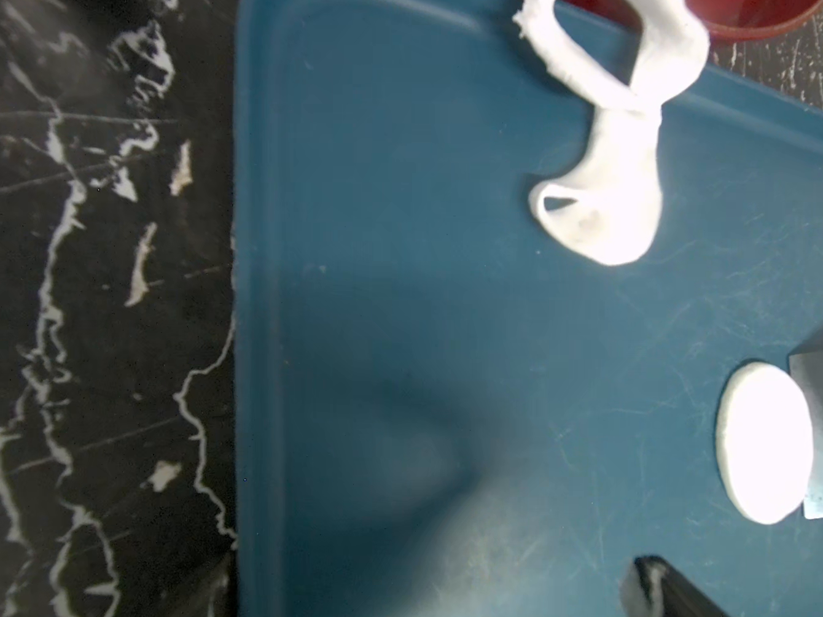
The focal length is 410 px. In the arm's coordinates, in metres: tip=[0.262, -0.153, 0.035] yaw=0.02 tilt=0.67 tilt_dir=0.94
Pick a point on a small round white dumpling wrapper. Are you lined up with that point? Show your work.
Small round white dumpling wrapper: pixel (764, 417)
Where the gripper would land if lowered straight down: (402, 539)
Offset right in the image ≈ 0.167 m
Offset up in the image ≈ 0.025 m
Image right, in the arm's axes = (cos(yaw), sin(yaw)) = (cos(0.02), sin(0.02)) = (1.000, 0.020)
Image up, in the arm's axes = (-sin(yaw), cos(yaw)) = (-0.020, 1.000)
Move = offset right × image right + offset up × image up = 0.167 × (1.000, 0.020) + 0.025 × (-0.020, 1.000) = (0.167, 0.028) m
New position = tip + move = (0.262, -0.153) + (0.167, 0.028) = (0.429, -0.125) m
Distance to move = √(0.167² + 0.028²) = 0.169 m
Lined up (within 0.02 m)? 0.169 ≥ 0.02, so no
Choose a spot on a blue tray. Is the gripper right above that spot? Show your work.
Blue tray: pixel (481, 386)
Where the gripper would land if lowered straight down: (402, 539)
Offset right in the image ≈ 0.025 m
Offset up in the image ≈ 0.041 m
Image right, in the arm's axes = (cos(yaw), sin(yaw)) = (cos(0.02), sin(0.02)) = (1.000, 0.020)
Image up, in the arm's axes = (-sin(yaw), cos(yaw)) = (-0.020, 1.000)
Move = offset right × image right + offset up × image up = 0.025 × (1.000, 0.020) + 0.041 × (-0.020, 1.000) = (0.024, 0.042) m
New position = tip + move = (0.262, -0.153) + (0.024, 0.042) = (0.286, -0.111) m
Distance to move = √(0.024² + 0.042²) = 0.048 m
Lined up (within 0.02 m)? 0.048 ≥ 0.02, so no
